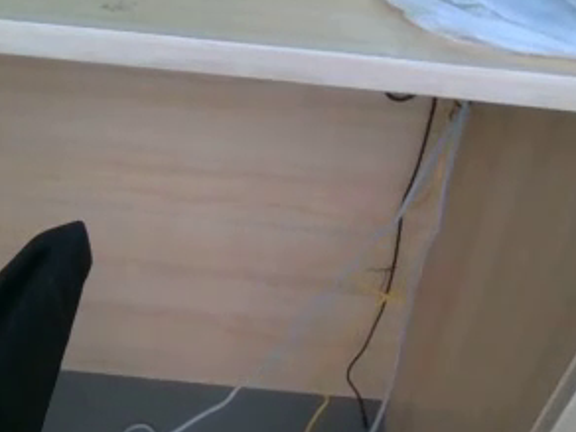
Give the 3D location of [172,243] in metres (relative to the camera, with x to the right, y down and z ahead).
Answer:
(-0.181, 0.046, 1.049)

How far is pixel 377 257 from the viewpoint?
1027 mm

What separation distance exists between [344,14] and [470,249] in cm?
49.2

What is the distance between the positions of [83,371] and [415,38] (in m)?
1.11

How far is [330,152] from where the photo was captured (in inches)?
36.28

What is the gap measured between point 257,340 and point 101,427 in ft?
1.09

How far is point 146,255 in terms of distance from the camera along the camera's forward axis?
3.507 feet

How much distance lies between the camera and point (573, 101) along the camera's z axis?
303 mm

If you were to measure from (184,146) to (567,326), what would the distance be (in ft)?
1.95

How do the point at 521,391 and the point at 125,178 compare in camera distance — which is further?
the point at 125,178

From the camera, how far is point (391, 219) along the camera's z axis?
0.98 meters

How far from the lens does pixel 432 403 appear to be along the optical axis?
872mm

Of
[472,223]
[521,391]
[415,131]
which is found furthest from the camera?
[415,131]

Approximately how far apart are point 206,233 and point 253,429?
0.40 meters

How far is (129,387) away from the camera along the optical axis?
1.25m

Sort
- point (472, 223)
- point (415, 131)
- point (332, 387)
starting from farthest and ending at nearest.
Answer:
point (332, 387) > point (415, 131) > point (472, 223)

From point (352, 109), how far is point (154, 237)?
0.38 m

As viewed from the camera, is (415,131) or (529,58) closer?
(529,58)

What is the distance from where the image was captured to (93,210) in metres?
1.02

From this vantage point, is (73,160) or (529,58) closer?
(529,58)

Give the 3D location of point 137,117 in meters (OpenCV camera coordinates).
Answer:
(-0.204, -0.134, 0.912)

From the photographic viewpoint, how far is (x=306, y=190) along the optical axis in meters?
0.96

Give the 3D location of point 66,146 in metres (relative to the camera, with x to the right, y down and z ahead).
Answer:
(-0.316, -0.098, 0.952)
